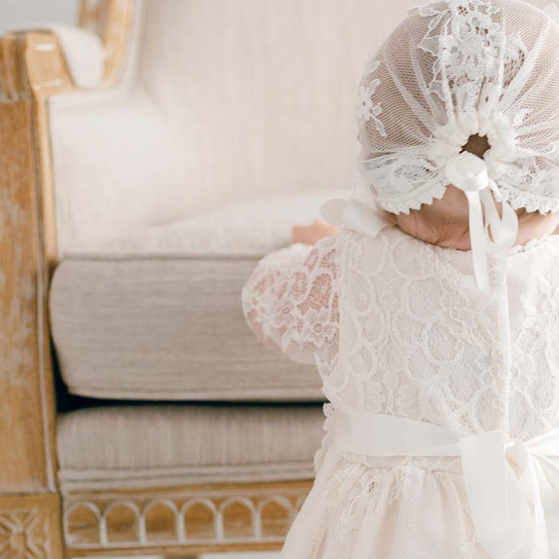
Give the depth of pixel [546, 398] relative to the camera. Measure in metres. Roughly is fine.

about 1.30 m

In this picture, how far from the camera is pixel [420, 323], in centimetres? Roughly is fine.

about 128 cm

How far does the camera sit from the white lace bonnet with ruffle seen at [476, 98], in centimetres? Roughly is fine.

about 121 cm

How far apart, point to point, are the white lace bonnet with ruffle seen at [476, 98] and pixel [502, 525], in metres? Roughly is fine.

about 0.26 m

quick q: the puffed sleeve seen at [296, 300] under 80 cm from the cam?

no

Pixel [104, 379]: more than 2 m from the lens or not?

no

